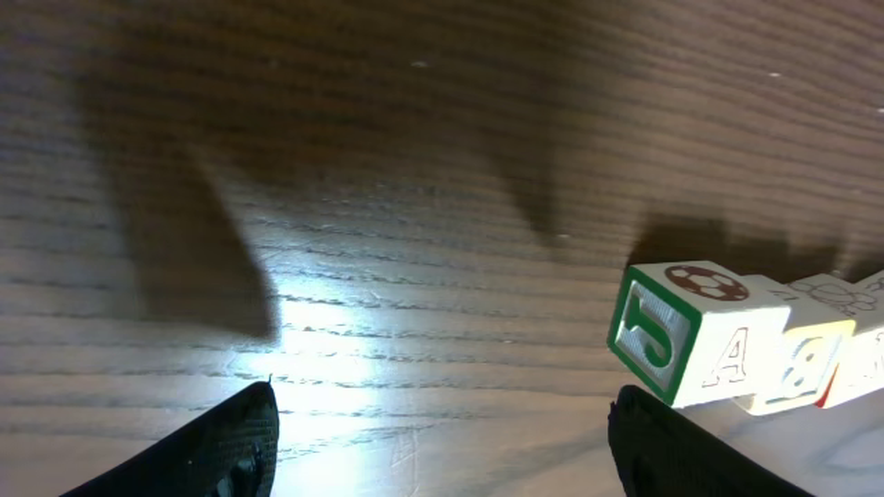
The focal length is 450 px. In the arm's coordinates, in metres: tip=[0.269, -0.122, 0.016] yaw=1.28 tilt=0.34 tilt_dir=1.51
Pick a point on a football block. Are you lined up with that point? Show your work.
Football block: at (858, 378)
Where the gripper would land: (409, 338)
Gap right in the picture ≈ 0.127 m
Gap up in the picture ≈ -0.017 m
Picture right, in the arm's axes = (cos(yaw), sin(yaw)) = (cos(1.28), sin(1.28)) = (0.287, 0.958)
Picture up, in the arm's axes = (-sin(yaw), cos(yaw)) = (-0.958, 0.287)
Move = gap right * picture right + gap up * picture up = 0.127 * (0.287, 0.958) + (-0.017) * (-0.958, 0.287) = (0.053, 0.117) m
New position = tip + move = (0.269, -0.122) + (0.053, 0.117) = (0.322, -0.005) m
Distance to move = sqrt(0.053^2 + 0.117^2) = 0.128 m
Lined up (within 0.02 m)? 0.128 >= 0.02, so no
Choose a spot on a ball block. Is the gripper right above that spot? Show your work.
Ball block: at (695, 336)
Where the gripper would land: (409, 338)
Gap right in the picture ≈ 0.053 m
Gap up in the picture ≈ 0.015 m
Picture right, in the arm's axes = (cos(yaw), sin(yaw)) = (cos(1.28), sin(1.28)) = (0.287, 0.958)
Picture up, in the arm's axes = (-sin(yaw), cos(yaw)) = (-0.958, 0.287)
Move = gap right * picture right + gap up * picture up = 0.053 * (0.287, 0.958) + 0.015 * (-0.958, 0.287) = (0.001, 0.055) m
New position = tip + move = (0.269, -0.122) + (0.001, 0.055) = (0.270, -0.067) m
Distance to move = sqrt(0.001^2 + 0.055^2) = 0.055 m
Lined up (within 0.02 m)? 0.055 >= 0.02, so no
